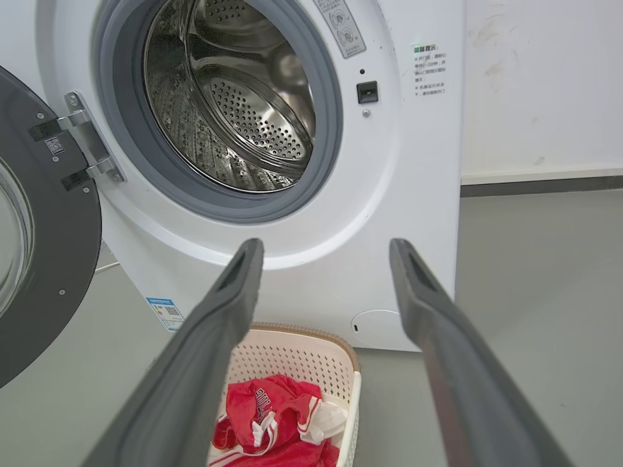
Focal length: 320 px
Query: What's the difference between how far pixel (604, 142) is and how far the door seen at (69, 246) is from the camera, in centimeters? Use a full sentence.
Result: Relative to the door seen at (69, 246), pixel (604, 142) is further back by 33.3 cm.
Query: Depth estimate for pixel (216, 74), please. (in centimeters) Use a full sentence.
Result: Pixel (216, 74) appears at a camera distance of 74.3 cm.
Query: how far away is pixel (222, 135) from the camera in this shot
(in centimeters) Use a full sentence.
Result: Seen from the camera, pixel (222, 135) lies at a depth of 76.2 cm.
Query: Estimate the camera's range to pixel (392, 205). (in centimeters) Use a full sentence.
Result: Pixel (392, 205) sits 40.3 cm from the camera.
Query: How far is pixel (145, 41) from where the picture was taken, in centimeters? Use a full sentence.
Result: The distance between the lens and pixel (145, 41) is 43.6 cm.
